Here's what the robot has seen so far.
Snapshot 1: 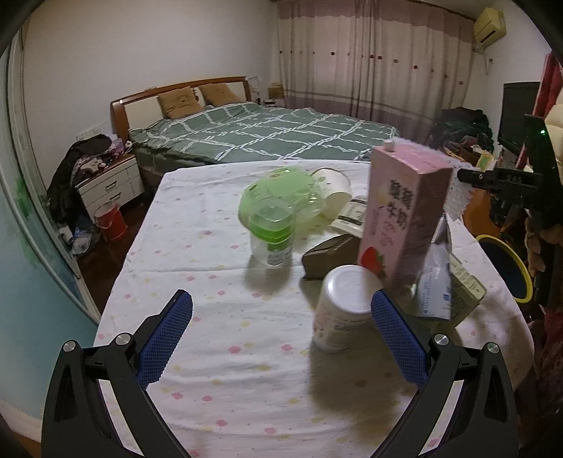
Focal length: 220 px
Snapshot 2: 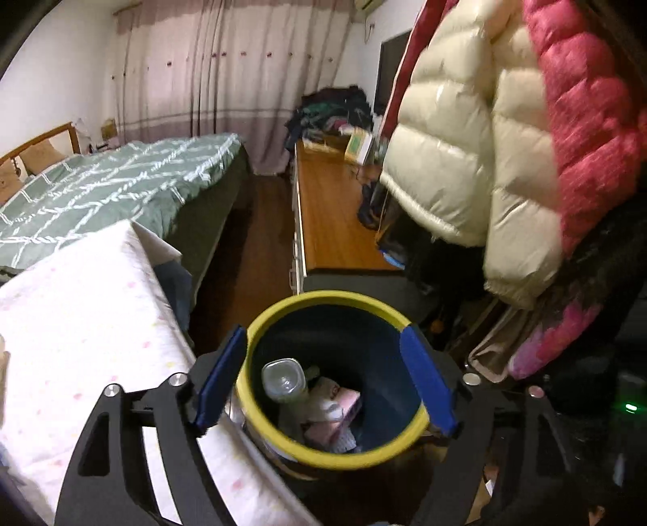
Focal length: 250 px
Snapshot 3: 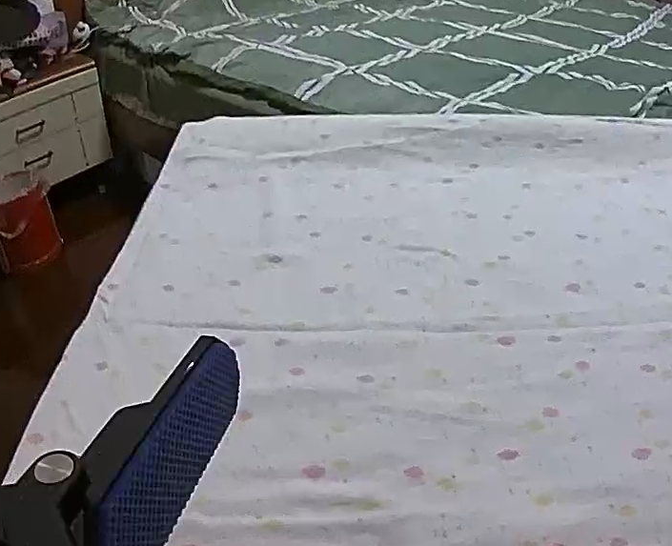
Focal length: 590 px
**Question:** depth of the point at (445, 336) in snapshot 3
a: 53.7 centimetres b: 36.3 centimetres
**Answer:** b

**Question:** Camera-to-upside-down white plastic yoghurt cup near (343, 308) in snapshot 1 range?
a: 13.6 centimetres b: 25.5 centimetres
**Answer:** a

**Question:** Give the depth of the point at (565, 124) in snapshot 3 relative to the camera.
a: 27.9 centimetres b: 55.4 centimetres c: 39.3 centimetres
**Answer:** b

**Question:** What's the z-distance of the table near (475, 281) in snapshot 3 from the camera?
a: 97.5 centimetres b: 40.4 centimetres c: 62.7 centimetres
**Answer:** b

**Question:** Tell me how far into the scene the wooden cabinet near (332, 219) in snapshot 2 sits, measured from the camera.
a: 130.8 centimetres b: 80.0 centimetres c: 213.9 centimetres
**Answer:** b

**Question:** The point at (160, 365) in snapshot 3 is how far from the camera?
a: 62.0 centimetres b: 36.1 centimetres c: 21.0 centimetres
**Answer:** b

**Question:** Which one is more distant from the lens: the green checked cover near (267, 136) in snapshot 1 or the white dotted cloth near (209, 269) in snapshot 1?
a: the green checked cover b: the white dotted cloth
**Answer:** a

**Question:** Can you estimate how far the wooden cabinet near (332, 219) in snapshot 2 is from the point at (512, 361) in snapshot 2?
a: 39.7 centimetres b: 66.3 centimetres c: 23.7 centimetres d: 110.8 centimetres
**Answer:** b

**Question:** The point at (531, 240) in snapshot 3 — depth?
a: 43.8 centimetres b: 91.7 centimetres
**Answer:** a

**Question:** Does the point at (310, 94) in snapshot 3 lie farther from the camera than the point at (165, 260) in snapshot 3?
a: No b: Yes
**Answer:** b

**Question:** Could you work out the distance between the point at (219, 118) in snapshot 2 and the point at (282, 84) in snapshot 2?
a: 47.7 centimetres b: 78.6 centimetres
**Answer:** b

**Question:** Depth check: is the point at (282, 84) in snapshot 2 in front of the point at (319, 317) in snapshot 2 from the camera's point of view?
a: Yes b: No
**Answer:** b

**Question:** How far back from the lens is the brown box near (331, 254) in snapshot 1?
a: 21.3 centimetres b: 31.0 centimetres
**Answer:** a

